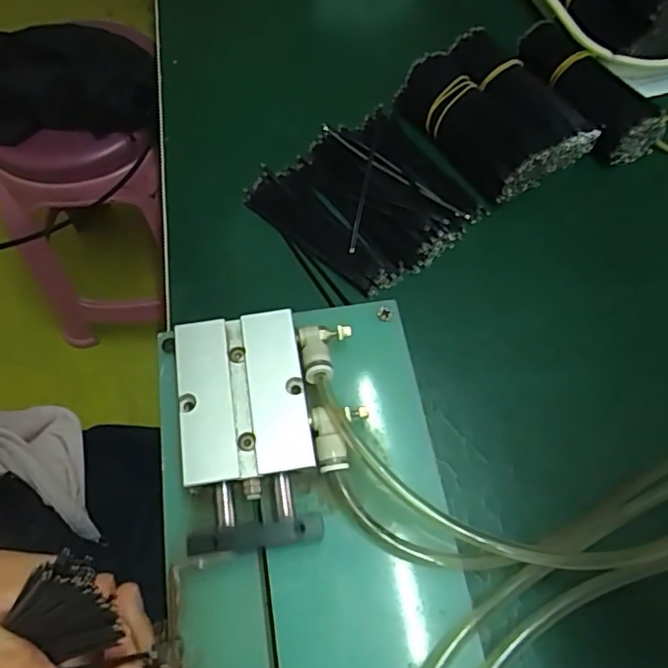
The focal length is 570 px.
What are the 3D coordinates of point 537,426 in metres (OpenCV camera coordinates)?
(0.100, 0.045, 0.285)

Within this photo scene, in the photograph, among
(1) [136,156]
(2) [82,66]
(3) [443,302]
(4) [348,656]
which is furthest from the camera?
(1) [136,156]

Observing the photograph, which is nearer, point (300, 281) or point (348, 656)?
point (348, 656)

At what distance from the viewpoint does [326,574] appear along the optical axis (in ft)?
0.77

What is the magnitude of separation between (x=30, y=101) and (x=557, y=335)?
0.71 meters

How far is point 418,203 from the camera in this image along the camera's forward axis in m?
0.32

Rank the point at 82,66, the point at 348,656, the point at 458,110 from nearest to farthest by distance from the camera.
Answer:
the point at 348,656 < the point at 458,110 < the point at 82,66

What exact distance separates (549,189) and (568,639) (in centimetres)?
23.8

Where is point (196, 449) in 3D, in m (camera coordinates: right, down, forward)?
(-0.057, 0.048, 0.233)

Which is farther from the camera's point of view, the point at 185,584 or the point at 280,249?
the point at 280,249

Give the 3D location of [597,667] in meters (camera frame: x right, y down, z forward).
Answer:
(0.107, 0.135, 0.238)

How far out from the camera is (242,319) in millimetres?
260

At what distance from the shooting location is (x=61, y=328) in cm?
108.6

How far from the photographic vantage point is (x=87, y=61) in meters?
0.65

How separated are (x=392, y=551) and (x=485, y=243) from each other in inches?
7.01

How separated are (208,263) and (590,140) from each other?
0.777 feet

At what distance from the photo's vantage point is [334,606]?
0.758 feet

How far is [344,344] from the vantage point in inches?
10.60

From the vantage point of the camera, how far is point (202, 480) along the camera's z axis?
229 millimetres

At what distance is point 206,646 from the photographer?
22.1 cm

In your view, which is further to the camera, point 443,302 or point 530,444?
point 443,302

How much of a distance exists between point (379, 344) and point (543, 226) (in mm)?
134

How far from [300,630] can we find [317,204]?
218 mm
